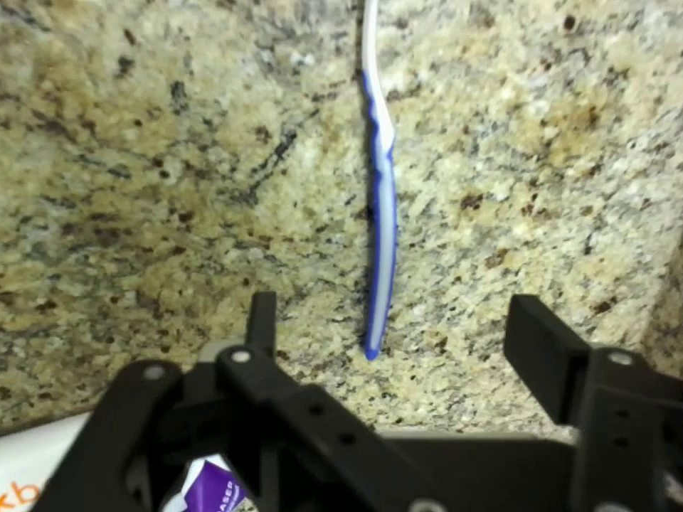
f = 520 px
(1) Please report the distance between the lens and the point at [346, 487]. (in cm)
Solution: Maybe 7.5 centimeters.
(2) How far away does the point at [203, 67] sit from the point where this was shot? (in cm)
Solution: It's about 17.5 centimeters away.
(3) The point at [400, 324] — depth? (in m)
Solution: Around 0.262 meters.
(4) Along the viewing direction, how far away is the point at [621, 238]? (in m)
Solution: 0.275 meters, roughly.
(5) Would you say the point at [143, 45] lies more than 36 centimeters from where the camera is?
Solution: nope
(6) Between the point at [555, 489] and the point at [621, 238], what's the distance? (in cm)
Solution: 22.1 centimeters
